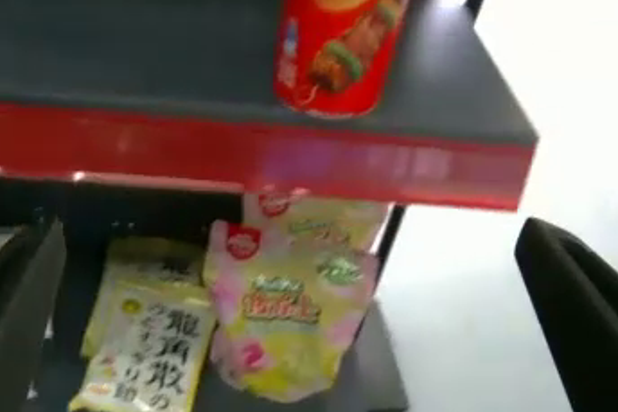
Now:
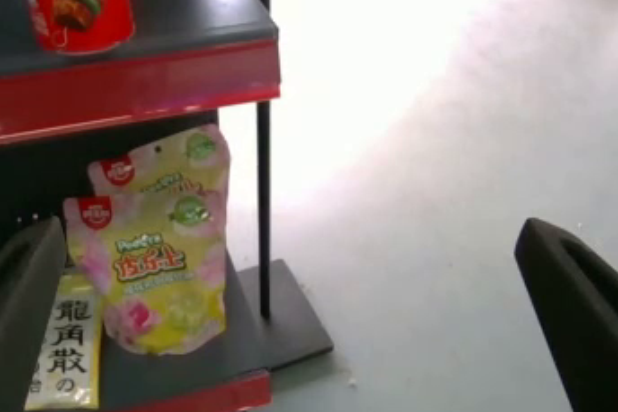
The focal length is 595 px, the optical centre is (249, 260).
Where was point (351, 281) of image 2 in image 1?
[442, 344]
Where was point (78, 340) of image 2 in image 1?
[181, 358]
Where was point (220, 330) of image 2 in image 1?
[325, 387]
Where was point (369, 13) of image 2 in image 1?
[527, 64]
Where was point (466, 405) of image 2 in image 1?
out of view
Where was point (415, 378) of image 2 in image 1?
out of view
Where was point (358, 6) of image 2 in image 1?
[517, 54]
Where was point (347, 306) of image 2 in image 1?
[432, 370]
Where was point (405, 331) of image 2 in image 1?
out of view
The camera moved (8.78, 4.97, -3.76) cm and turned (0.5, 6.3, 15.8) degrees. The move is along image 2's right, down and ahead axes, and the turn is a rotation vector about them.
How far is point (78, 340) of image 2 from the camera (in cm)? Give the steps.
Match in image 1: (181, 358)
Lens distortion: small
With the camera's turn undone = (181, 358) rotated by (-0.5, -6.3, -15.8) degrees = (145, 389)
Parallax in x = 145 - 78 = 67 px
Pixels from centre = 145 - 249 = -104 px
Depth = (focal length * move right - pixels from centre * move ahead) / parallax = (595 * 8.78 - (-104) * (-3.76)) / 67 = (5224.1 - 391.04) / 67 = 4833.06 / 67 = 72.1 cm
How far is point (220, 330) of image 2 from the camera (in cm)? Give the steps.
Match in image 1: (325, 387)
Lens distortion: small
With the camera's turn undone = (325, 387) rotated by (-0.5, -6.3, -15.8) degrees = (292, 375)
Parallax in x = 292 - 220 = 72 px
Pixels from centre = 292 - 249 = 43 px
Depth = (focal length * move right - pixels from centre * move ahead) / parallax = (595 * 8.78 - 43 * (-3.76)) / 72 = (5224.1 - (-161.68)) / 72 = 5385.78 / 72 = 74.8 cm
